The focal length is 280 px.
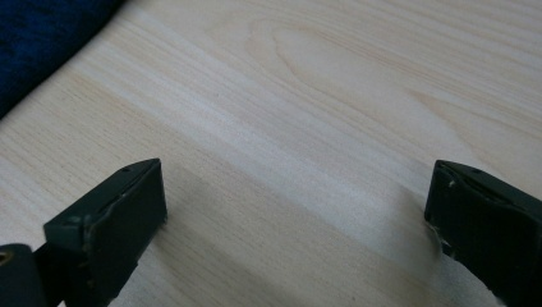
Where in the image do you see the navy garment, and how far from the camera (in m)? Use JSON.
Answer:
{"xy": [37, 37], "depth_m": 0.120}

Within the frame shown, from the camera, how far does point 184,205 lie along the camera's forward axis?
10.0cm

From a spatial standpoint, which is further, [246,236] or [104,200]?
[246,236]

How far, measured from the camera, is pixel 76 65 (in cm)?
12.7

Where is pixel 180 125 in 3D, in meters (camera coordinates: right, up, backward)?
(-0.037, 0.011, -0.114)

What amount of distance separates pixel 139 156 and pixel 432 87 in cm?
12.6

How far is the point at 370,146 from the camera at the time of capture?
0.109m

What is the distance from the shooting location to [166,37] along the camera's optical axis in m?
0.134

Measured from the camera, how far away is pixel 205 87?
122 mm

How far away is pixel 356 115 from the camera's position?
0.115 m

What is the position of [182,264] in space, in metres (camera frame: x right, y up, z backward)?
(-0.029, -0.037, -0.092)

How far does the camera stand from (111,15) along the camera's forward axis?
0.460ft

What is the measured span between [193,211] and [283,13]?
10.7cm

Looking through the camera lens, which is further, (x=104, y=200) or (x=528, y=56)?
(x=528, y=56)

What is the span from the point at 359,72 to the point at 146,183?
0.327ft

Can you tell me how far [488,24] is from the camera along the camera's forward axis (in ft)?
0.447

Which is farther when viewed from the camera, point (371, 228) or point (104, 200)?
point (371, 228)

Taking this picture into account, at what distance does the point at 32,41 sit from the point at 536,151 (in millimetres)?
213
